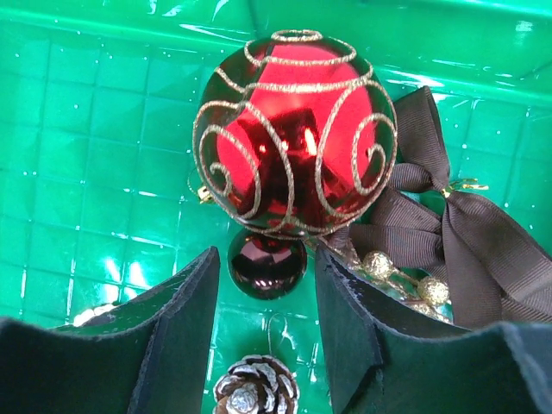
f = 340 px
Nudge the gold glitter ball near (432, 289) a little rightward in the picture: are the dark red bauble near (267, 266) and the gold glitter ball then further apart or closer together?

further apart

If you cut the photo vertically between the dark red bauble and the gold glitter ball, would the gold glitter ball be on the right-hand piece?

yes

